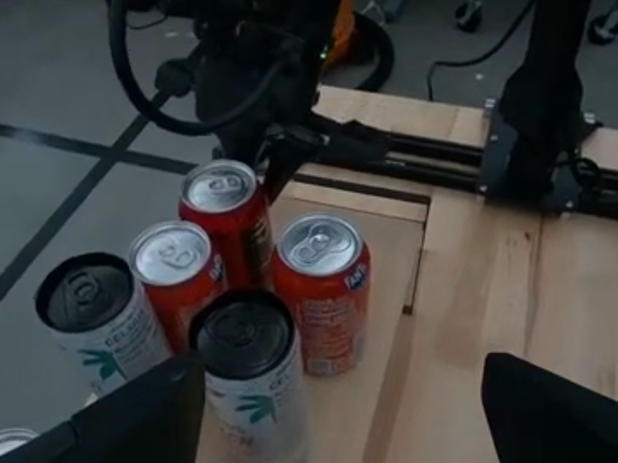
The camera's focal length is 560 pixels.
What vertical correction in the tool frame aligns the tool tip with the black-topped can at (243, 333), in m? down: 0.064
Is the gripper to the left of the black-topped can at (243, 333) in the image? nope
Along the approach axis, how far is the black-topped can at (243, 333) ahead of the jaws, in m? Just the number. 0.159
